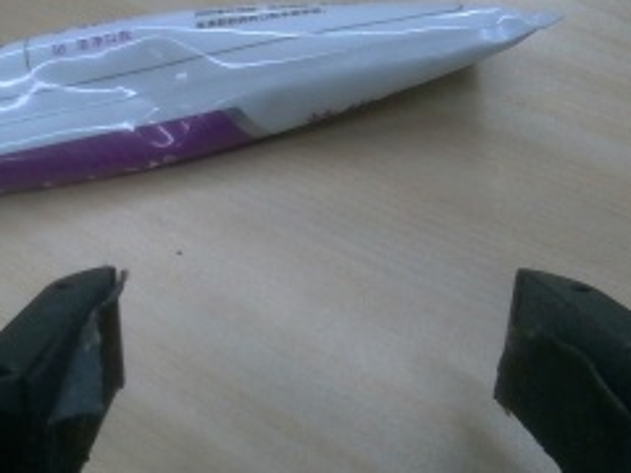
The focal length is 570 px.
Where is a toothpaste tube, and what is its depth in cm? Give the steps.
Location: (98, 93)
Endpoints: (130, 18), (157, 163)
Size in the image = sqrt((157 - 130)^2 + (163 - 18)^2) = 147 px
Physical size ≈ 3.6 cm
Depth = focal length * physical size / size in the image = 570 * 3.6 / 147 = 14.0 cm
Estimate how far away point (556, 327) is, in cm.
8.0
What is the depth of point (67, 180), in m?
0.15
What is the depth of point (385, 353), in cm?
12.9
